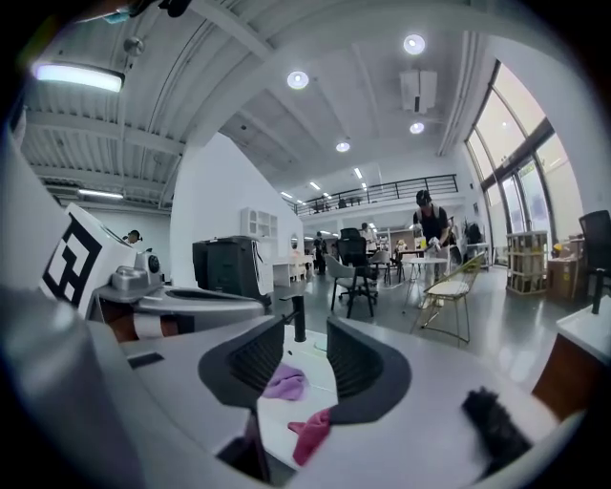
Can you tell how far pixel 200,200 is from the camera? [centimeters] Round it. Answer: Estimated at 202 centimeters.
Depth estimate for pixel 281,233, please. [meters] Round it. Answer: It's 3.97 meters away.
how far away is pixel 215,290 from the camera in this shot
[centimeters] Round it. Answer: Maybe 147 centimeters.
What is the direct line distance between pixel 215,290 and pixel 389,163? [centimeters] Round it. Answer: Estimated: 707 centimeters.
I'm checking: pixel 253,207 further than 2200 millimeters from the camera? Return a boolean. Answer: true
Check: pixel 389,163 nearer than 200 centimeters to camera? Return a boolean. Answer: false
